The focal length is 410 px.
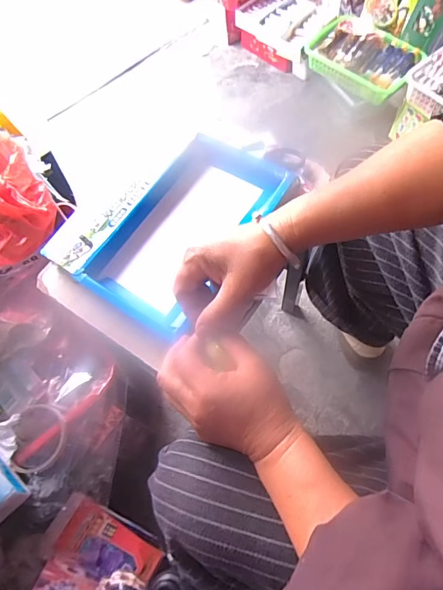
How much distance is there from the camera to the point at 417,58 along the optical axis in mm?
1030

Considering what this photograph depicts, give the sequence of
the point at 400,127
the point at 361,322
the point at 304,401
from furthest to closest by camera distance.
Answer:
the point at 400,127
the point at 304,401
the point at 361,322

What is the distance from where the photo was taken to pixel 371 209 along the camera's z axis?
0.333 m

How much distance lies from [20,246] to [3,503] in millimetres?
328

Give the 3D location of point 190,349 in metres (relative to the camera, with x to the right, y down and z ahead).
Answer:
(-0.027, 0.047, 0.360)

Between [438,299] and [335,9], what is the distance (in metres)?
1.097

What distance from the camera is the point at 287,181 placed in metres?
0.471

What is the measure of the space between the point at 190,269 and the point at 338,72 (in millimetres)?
943

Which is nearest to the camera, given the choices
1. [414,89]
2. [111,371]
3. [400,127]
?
[111,371]

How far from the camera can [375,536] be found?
269mm

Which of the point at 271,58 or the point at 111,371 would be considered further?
the point at 271,58

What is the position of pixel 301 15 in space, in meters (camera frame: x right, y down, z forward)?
(0.227, -0.794, 1.154)

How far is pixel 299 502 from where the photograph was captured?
30.8cm

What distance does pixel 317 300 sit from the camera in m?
0.762

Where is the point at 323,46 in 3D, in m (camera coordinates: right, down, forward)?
(0.268, -0.655, 1.072)

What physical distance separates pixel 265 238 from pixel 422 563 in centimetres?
24.4

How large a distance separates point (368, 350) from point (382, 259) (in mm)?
335

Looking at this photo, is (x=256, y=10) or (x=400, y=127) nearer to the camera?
(x=400, y=127)

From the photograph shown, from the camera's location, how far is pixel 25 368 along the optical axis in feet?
1.892

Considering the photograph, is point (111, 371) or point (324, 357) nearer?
point (111, 371)

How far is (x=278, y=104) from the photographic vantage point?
1.176 m

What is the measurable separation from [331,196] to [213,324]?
14.6 centimetres

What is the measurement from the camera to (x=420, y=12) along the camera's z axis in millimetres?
1002
